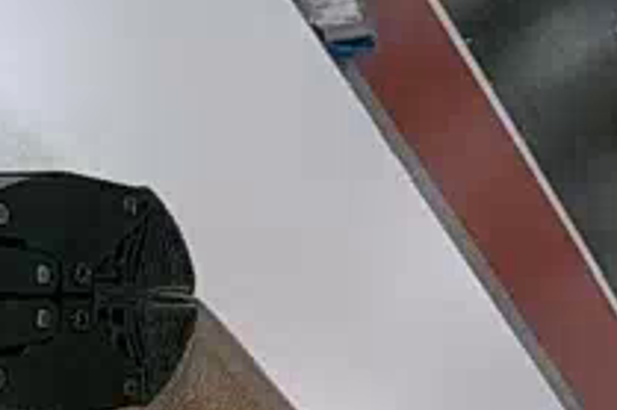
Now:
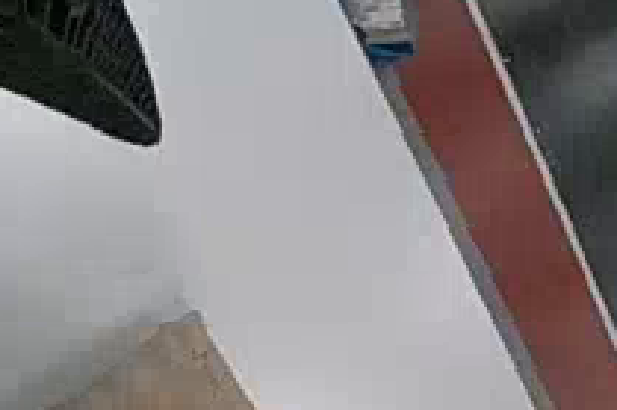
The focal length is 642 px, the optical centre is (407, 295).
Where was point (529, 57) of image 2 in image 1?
[491, 36]
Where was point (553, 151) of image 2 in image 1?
[527, 126]
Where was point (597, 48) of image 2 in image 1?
[557, 17]
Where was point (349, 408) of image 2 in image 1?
[351, 383]
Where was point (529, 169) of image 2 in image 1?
[506, 146]
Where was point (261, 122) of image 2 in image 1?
[228, 121]
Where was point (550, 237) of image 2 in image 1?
[536, 210]
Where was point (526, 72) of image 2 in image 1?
[490, 51]
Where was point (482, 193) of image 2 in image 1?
[462, 175]
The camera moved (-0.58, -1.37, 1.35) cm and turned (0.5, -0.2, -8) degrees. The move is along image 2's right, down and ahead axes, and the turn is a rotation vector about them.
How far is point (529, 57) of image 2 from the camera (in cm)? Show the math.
In image 1: (491, 36)
Lens distortion: small
With the camera's turn undone = (491, 36) rotated by (-0.5, 0.2, 8) degrees = (528, 57)
Shift in x = 528 - 529 = -1 px, too small to triangulate
Depth ~ 323.6 cm
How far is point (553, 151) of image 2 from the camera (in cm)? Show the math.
In image 1: (527, 126)
Lens distortion: small
With the camera's turn undone = (527, 126) rotated by (-0.5, 0.2, 8) degrees = (551, 150)
Shift in x = 551 - 553 = -2 px, too small to triangulate
Depth ~ 317.0 cm
